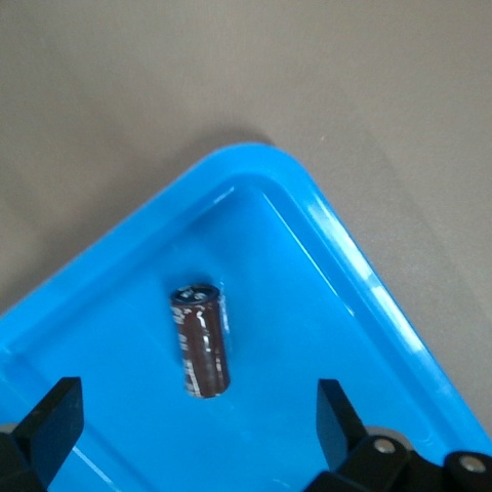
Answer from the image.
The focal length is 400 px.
How wide should I open the fingers to get around the dark brown capacitor? (in inches) Format: JSON

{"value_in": 1.0}

How much distance separates the camera from the dark brown capacitor? (in inches) Format: JSON

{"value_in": 8.8}

real length of the dark brown capacitor? (in inches) Format: JSON

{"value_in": 2.6}

